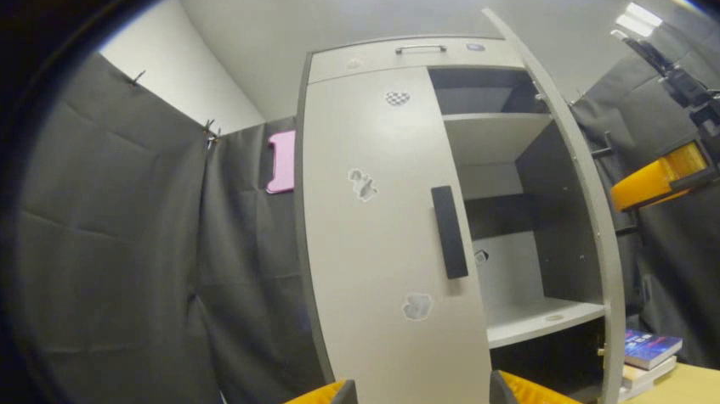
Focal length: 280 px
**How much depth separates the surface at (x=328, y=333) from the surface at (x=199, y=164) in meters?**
0.699

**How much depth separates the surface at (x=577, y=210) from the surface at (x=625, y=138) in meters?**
0.426

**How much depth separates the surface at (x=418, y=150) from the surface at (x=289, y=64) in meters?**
1.886

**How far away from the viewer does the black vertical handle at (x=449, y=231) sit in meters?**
0.395

